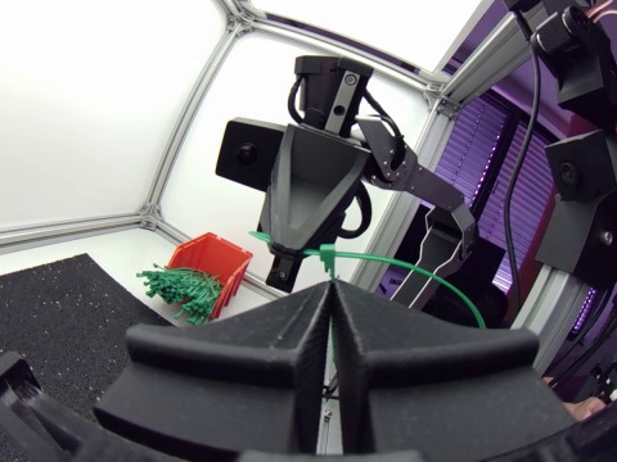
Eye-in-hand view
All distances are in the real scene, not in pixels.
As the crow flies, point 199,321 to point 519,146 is 2852 mm.
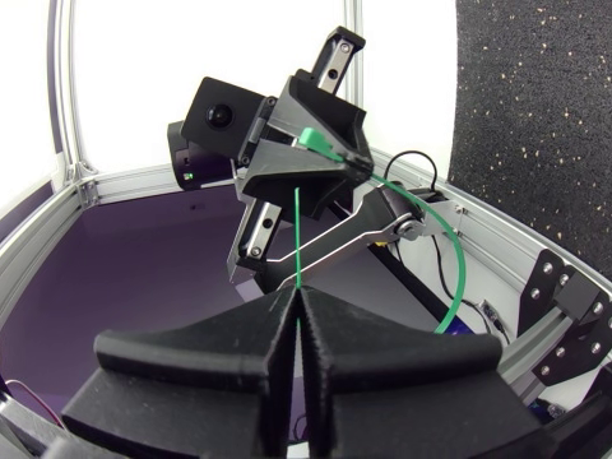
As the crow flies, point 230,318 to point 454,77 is 501 mm.
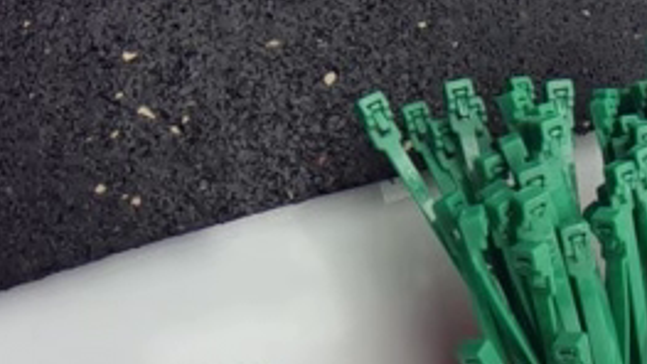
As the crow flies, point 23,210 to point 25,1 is 72 mm.
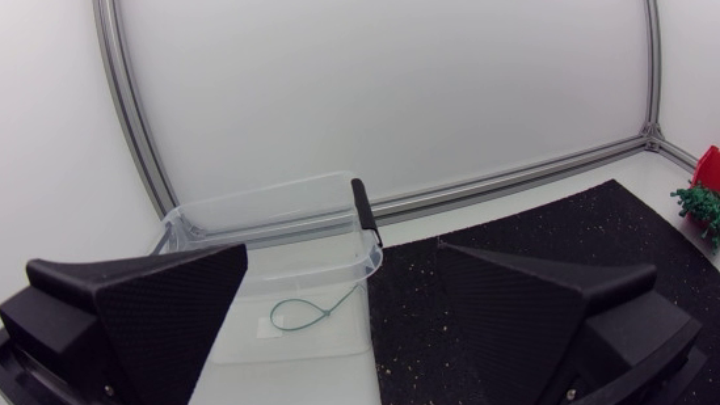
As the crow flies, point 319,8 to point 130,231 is 510 mm.
